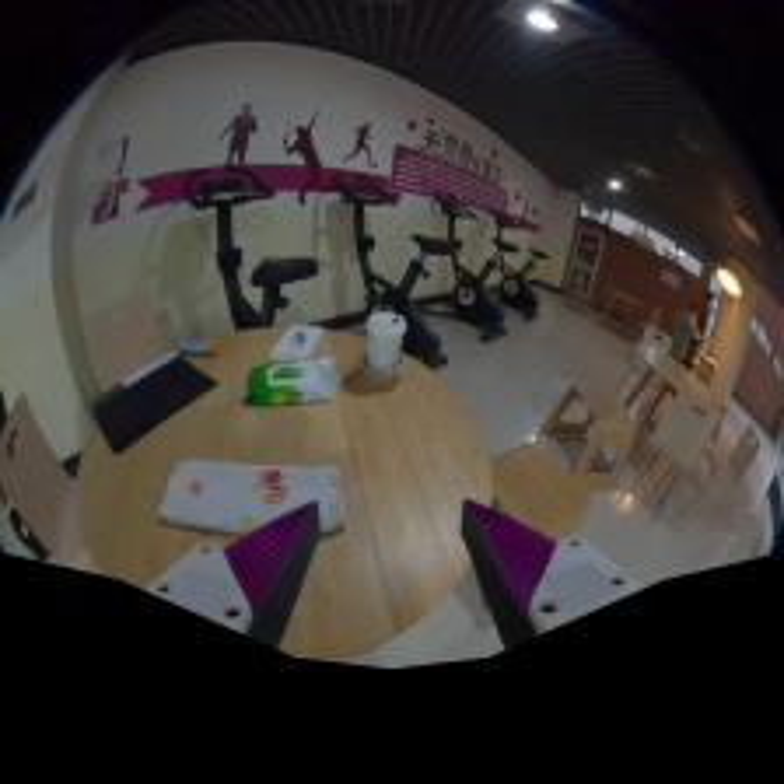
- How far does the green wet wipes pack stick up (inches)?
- Its top is 1.7 inches up.
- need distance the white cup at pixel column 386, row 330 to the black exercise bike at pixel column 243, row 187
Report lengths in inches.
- I get 57.3 inches.
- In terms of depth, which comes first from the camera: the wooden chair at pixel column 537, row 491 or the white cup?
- The white cup is in front.
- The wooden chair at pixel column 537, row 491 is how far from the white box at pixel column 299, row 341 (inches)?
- It comes to 35.2 inches.
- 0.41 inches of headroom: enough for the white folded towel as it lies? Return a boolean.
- False
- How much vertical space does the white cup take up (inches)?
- It stands 6.2 inches high.
